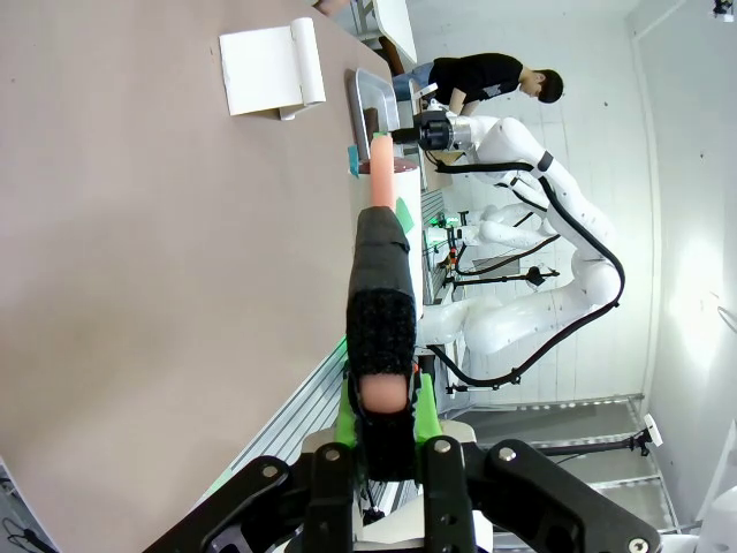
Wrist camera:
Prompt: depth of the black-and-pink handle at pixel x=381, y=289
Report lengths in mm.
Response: 96 millimetres from the camera.

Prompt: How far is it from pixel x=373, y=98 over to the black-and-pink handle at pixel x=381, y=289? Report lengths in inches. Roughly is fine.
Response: I get 40 inches.

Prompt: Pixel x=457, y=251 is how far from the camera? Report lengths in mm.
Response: About 2869 millimetres from the camera.

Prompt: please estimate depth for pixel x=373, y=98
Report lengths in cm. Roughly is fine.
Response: 97 centimetres, roughly.

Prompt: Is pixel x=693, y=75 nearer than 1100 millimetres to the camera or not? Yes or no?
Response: no

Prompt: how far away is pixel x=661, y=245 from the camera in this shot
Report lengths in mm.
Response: I'd estimate 3193 millimetres.

